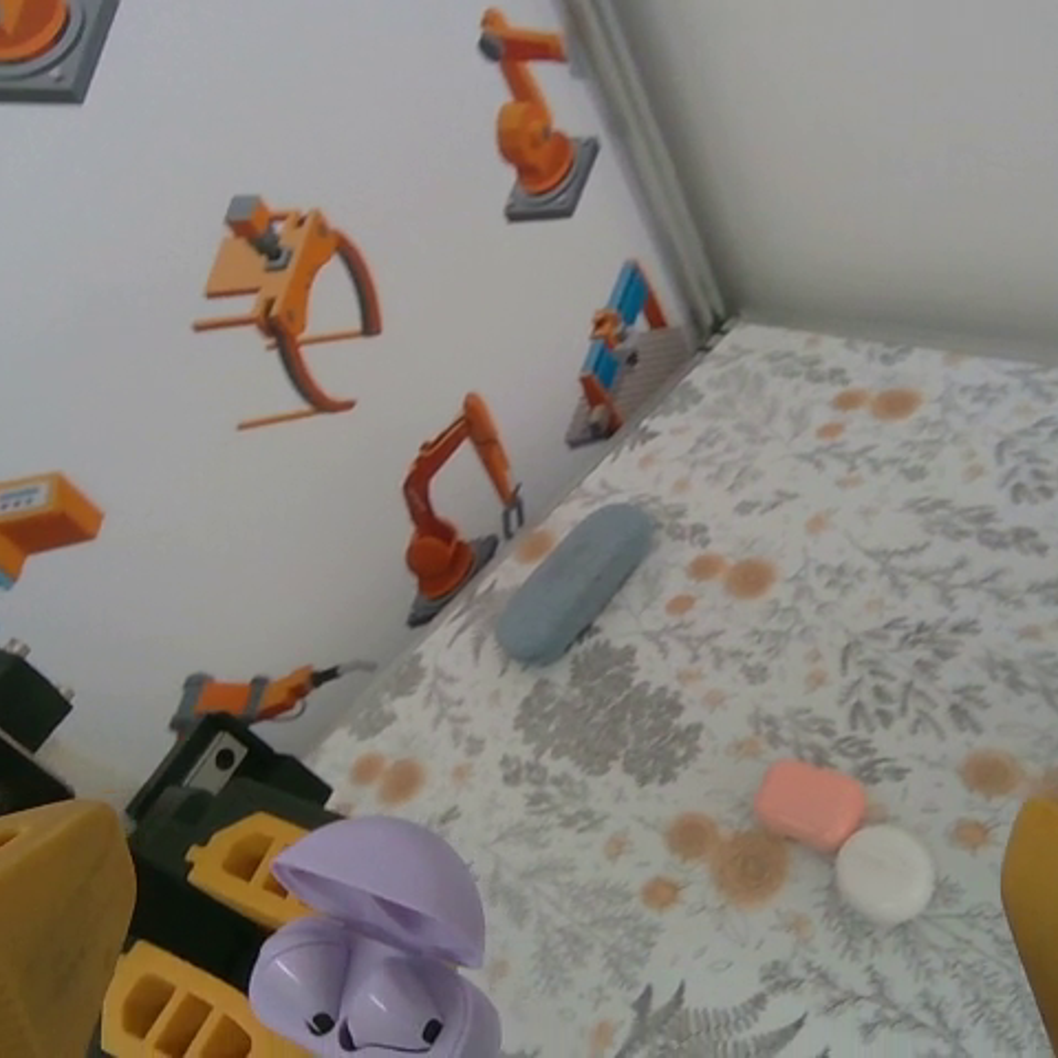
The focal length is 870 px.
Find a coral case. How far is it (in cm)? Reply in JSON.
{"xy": [810, 803], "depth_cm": 48.9}
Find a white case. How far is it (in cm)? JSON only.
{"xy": [884, 873], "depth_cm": 44.6}
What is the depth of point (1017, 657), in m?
0.52
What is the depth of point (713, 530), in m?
0.70
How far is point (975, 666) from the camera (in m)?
0.52
